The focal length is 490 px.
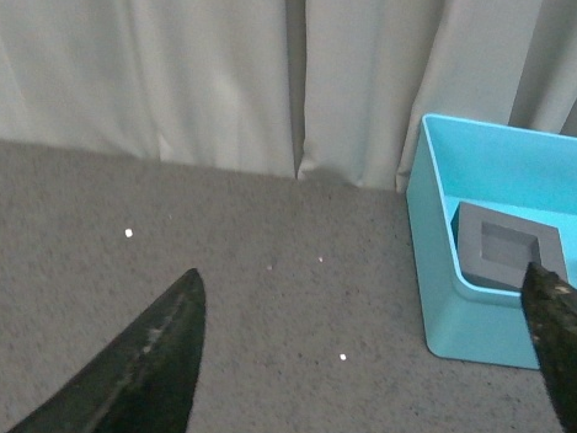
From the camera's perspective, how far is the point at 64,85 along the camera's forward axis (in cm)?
51.8

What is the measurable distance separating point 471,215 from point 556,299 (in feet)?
1.204

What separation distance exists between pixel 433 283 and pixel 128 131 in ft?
1.218

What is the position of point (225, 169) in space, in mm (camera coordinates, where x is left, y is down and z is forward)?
(74, -56, 584)

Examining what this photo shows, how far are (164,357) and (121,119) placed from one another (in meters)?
0.518

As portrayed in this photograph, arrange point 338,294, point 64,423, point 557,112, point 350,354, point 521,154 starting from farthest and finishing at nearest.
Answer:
point 521,154 → point 557,112 → point 338,294 → point 350,354 → point 64,423

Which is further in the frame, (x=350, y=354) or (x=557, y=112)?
(x=557, y=112)

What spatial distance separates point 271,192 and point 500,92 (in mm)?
267

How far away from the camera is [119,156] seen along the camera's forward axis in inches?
22.75

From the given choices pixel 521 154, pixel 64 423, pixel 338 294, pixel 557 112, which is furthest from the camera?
pixel 521 154

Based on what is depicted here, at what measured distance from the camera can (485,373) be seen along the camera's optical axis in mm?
411

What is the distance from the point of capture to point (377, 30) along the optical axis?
1.487ft

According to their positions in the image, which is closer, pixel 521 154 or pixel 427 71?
pixel 427 71

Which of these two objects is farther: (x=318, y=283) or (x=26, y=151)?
(x=26, y=151)

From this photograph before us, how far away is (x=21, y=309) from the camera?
16.24 inches

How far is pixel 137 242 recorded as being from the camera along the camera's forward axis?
48.0 cm

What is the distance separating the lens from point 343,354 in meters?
0.411

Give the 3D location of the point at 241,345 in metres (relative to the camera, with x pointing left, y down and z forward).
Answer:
(0.038, 0.105, 0.408)

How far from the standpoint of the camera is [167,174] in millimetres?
564

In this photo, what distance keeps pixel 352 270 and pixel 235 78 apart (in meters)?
0.232

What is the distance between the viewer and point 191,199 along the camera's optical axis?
536 mm

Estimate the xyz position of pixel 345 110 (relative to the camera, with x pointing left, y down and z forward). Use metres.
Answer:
(-0.058, -0.109, 0.499)

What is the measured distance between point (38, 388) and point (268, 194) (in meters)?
0.288
